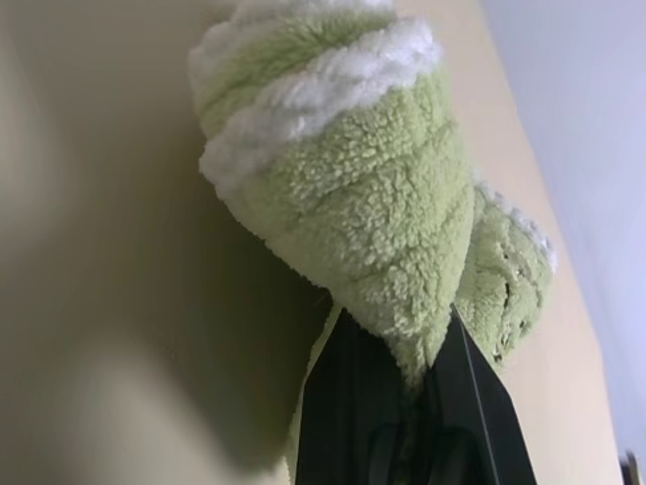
lens-to-spot at <233, 87> distance ... 92 mm
the spot at <174, 71> range from camera ... 170 mm
depth of the spot at <189, 348> ... 145 mm
the spot at <32, 468> range from camera ... 105 mm
the spot at <212, 96> z-depth ... 93 mm
range the spot at <189, 348> to the spot at <233, 87> ... 80 mm
the spot at <218, 55> or the spot at <177, 351> nearer camera ... The spot at <218, 55>
the spot at <218, 55> to the spot at <32, 468> dist ... 89 mm
